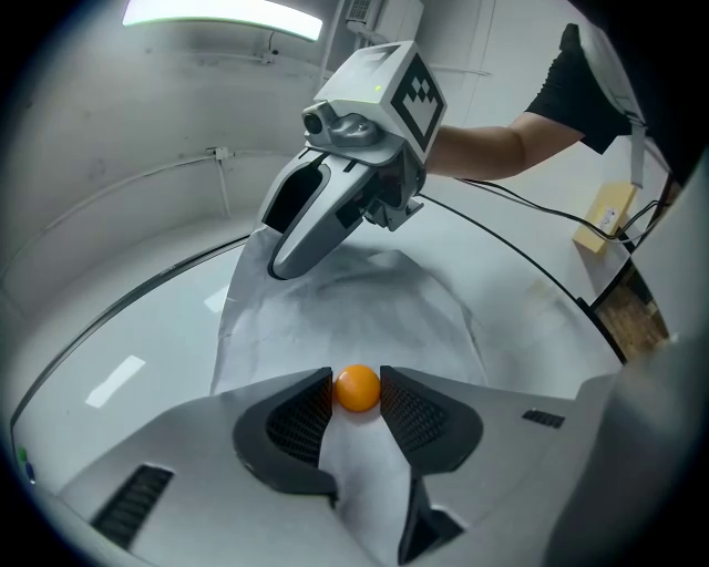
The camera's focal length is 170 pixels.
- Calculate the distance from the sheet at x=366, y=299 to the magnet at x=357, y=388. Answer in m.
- 0.076 m
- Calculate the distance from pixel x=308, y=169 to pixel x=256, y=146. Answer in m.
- 1.597 m
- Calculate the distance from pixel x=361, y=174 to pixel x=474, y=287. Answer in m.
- 0.201 m
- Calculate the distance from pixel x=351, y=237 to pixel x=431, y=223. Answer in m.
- 0.197 m
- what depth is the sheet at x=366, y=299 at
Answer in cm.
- 15.3 cm
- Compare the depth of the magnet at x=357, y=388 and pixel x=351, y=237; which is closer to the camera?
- the magnet at x=357, y=388
